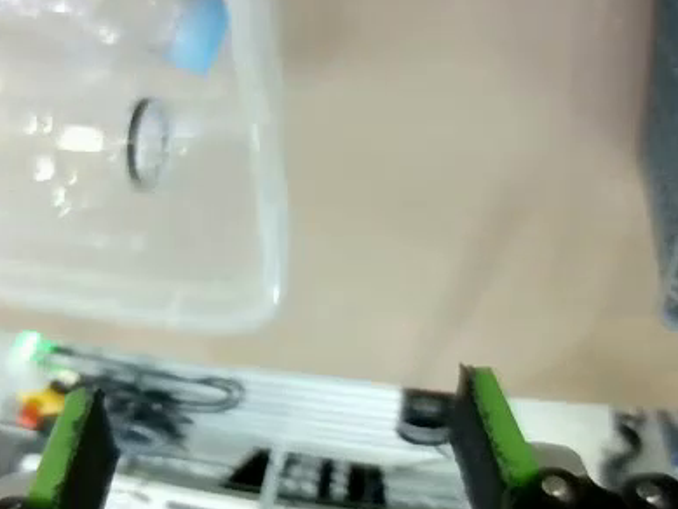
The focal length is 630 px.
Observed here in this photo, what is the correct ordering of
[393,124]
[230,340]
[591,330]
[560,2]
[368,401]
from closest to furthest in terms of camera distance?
[560,2], [393,124], [591,330], [230,340], [368,401]

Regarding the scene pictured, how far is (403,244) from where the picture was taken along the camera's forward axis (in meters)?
0.487

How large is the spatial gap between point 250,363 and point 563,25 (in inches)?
17.84

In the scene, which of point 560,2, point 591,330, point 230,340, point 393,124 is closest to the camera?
point 560,2

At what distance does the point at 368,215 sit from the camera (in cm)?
46.9

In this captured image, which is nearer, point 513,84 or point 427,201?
point 513,84

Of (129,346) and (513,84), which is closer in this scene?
(513,84)

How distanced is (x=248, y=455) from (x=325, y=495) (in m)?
0.162

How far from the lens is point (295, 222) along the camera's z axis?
0.486m

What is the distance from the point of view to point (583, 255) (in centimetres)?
46.8

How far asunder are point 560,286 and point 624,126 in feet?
0.523

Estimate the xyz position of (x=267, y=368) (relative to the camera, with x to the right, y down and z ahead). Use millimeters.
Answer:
(-73, 119, 649)

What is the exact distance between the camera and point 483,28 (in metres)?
0.347

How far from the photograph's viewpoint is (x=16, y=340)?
841mm

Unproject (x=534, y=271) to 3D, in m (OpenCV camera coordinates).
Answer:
(0.155, 0.013, 0.487)

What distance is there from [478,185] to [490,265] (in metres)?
0.082

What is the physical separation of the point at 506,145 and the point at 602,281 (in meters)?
0.160

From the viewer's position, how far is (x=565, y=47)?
0.346 m

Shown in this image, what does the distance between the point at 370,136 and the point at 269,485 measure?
0.821m

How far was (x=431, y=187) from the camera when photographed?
0.441 meters

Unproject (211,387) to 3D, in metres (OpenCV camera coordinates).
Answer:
(-0.199, 0.213, 0.977)

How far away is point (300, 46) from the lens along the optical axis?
371 millimetres

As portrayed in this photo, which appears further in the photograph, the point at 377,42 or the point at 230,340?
the point at 230,340
